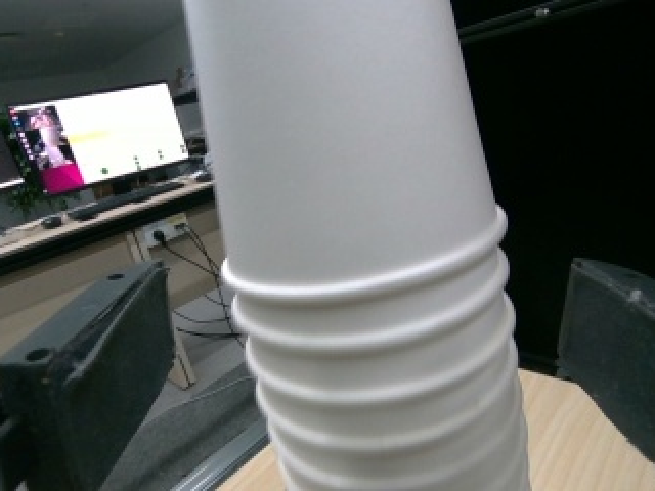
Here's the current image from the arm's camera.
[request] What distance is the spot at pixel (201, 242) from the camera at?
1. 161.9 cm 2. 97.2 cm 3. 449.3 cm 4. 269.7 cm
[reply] 1. 161.9 cm
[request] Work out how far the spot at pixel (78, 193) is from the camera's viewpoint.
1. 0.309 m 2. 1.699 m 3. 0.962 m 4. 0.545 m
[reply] 2. 1.699 m
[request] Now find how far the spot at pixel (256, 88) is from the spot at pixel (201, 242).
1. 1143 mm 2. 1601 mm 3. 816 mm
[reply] 2. 1601 mm
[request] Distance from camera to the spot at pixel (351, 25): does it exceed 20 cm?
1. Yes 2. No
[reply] 2. No
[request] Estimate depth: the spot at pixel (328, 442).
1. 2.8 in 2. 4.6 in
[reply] 2. 4.6 in
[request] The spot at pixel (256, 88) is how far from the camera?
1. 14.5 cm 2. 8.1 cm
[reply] 2. 8.1 cm
